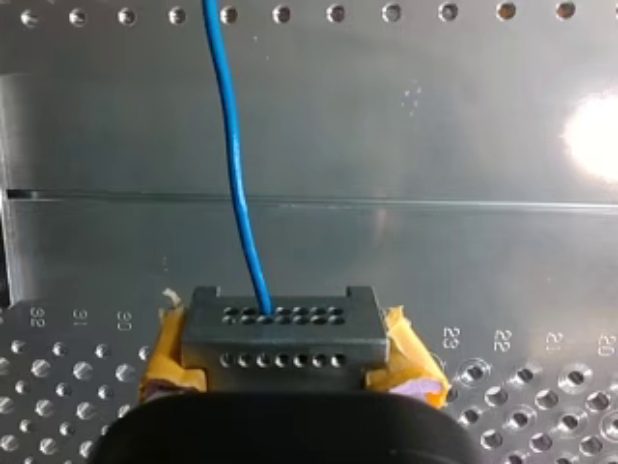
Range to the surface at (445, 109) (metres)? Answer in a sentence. Along the camera's viewing axis, the surface at (445, 109) is 0.223 metres out.
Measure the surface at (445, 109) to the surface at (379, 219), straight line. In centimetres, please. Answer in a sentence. The vector from the surface at (445, 109) to the surface at (379, 219) has a length of 4.8 centimetres.
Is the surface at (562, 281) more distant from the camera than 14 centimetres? yes
